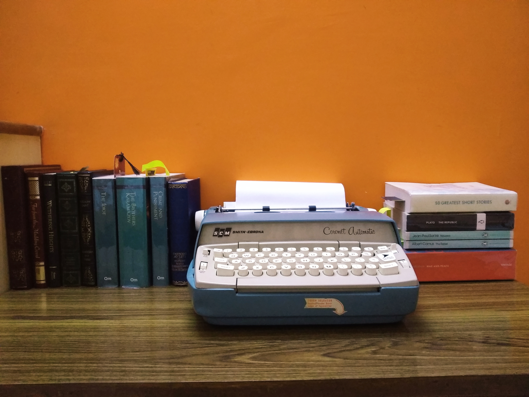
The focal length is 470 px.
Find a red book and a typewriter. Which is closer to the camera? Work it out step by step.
Red book: at (463, 264), depth: about 89.9 cm
Typewriter: at (300, 268), depth: about 72.6 cm
Compare the depths: 72.6 < 89.9
Answer: typewriter
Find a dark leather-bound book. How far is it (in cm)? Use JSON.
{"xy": [36, 228], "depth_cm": 89.3}
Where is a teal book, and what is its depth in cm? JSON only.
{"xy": [134, 231], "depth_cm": 89.2}
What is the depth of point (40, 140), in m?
1.020
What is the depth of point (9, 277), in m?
0.896
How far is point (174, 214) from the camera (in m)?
0.904
